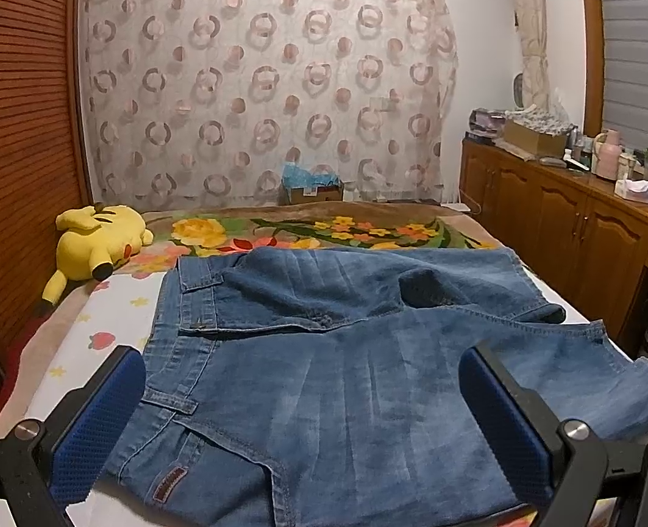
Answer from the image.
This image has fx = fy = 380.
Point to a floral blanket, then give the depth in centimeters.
column 311, row 227, 142.8 cm
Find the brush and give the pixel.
Not visible
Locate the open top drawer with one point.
Can't see any open top drawer
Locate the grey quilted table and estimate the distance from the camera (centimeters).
No grey quilted table in view
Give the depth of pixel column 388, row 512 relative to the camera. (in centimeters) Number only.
20.8
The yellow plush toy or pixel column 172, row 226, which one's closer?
yellow plush toy
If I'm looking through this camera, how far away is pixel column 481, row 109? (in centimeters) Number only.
209.4
